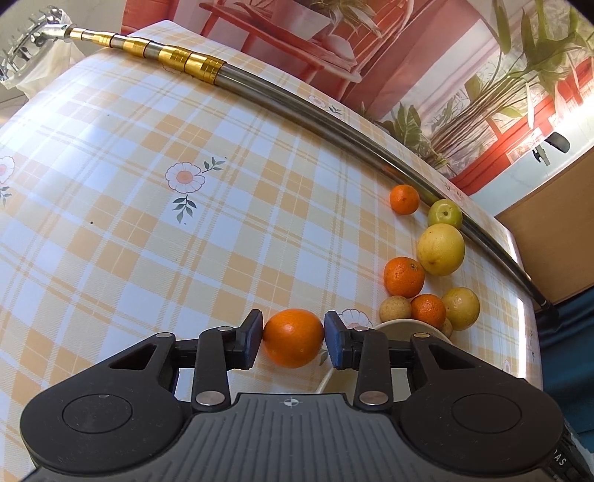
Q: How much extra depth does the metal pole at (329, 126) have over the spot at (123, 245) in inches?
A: 5.3 inches
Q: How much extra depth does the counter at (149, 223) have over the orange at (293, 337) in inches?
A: 1.5 inches
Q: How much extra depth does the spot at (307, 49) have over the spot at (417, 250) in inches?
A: 10.9 inches
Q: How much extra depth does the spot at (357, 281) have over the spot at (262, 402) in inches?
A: 6.8 inches
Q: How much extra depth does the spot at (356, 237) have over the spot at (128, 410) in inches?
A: 8.1 inches
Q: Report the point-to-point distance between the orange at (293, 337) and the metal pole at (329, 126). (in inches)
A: 9.6 inches
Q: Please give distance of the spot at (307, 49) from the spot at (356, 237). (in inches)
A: 22.3 inches
